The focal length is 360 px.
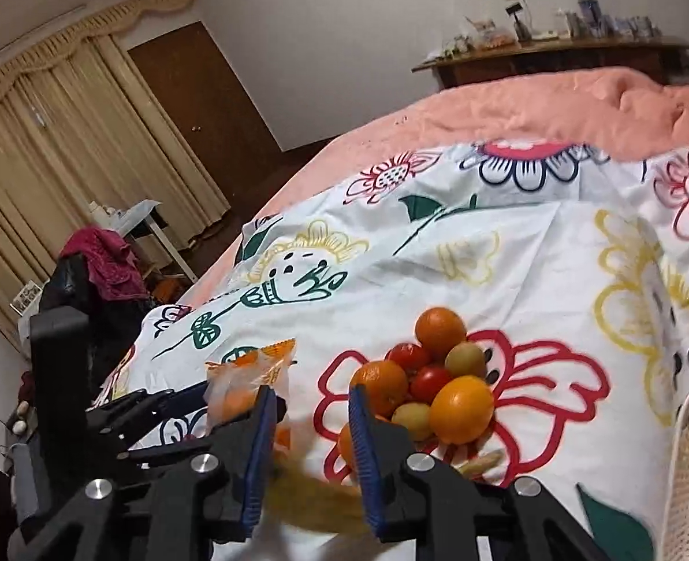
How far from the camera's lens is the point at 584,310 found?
20.2 centimetres

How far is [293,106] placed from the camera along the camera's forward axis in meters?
3.50

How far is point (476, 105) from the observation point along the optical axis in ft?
2.91

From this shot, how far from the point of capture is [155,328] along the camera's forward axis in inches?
21.89

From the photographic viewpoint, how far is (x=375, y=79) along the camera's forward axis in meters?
2.83

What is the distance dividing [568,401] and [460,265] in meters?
0.16

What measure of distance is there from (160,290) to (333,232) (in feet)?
7.45

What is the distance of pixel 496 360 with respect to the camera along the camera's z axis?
0.23 m

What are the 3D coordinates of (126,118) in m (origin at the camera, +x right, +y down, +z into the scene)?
(-1.938, -1.523, 2.550)

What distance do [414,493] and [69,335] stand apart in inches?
5.43

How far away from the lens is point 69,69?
2043 mm

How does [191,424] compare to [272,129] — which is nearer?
[191,424]

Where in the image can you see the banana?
(316, 507)

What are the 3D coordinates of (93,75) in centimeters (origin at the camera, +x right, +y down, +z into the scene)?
(-221.6, -194.6, 223.4)

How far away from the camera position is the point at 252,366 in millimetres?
225

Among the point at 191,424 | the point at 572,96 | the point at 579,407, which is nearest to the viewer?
the point at 579,407

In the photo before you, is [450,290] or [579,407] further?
[450,290]

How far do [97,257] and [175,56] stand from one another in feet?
9.12
